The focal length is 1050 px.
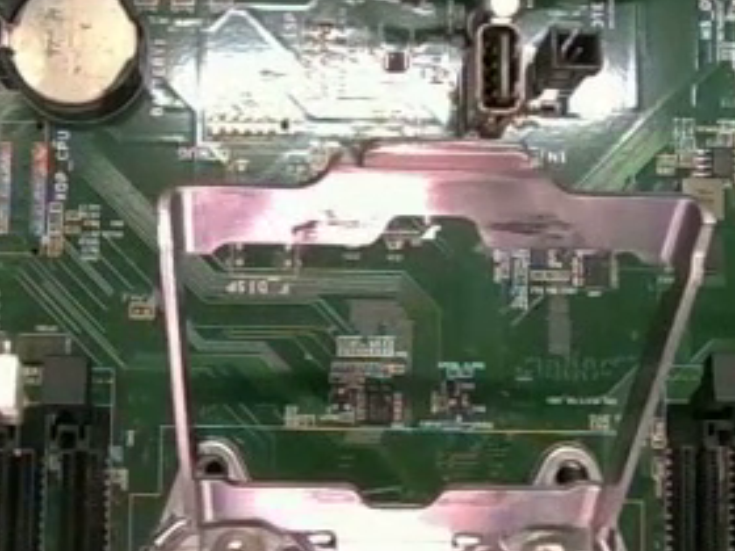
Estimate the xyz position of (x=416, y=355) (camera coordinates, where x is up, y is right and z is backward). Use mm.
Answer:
(-13, 7, -164)

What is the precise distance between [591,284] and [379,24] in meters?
0.054

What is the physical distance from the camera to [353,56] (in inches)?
6.72

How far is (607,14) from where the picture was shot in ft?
0.574

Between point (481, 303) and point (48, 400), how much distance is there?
0.068 metres

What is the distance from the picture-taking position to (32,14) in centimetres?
16.2

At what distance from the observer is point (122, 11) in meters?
0.163

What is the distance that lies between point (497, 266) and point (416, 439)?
3.0 centimetres

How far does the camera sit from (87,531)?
154mm

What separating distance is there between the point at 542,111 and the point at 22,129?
3.27 inches

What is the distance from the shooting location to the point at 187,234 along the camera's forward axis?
4.58 inches

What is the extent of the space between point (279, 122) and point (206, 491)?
60 millimetres

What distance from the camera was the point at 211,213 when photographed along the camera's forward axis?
0.374 feet

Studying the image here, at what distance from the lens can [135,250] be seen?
0.164m

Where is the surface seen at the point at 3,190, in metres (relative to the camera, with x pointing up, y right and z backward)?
(0.013, -0.058, -0.163)

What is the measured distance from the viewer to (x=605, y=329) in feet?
0.548

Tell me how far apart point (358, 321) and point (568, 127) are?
0.046 m

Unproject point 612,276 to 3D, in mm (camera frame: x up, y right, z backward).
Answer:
(0, 39, -168)
